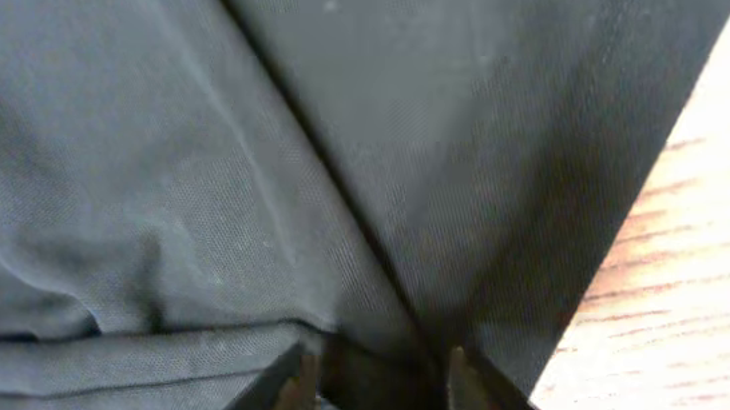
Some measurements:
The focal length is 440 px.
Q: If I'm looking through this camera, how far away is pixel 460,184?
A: 0.104 metres
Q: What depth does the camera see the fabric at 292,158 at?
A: 0.111 metres
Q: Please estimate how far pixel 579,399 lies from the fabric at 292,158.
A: 0.097 metres
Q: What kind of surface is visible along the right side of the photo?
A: Light wood-grain surface
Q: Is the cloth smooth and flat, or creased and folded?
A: Creased and folded
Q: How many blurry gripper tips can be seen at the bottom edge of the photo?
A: Two blurry gripper tips can be seen at the bottom edge.
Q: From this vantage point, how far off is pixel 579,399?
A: 0.109 metres
